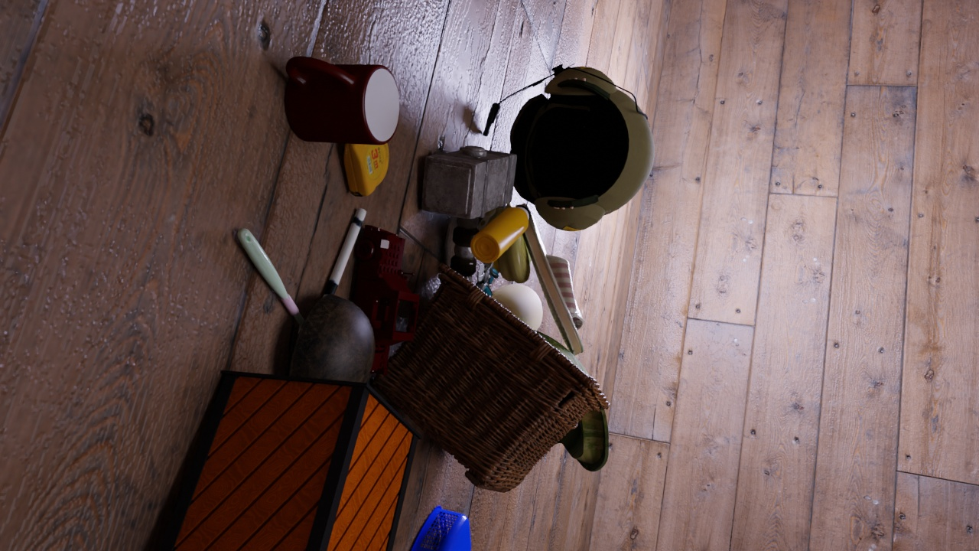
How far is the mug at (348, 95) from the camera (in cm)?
65.4
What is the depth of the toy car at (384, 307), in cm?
80.9
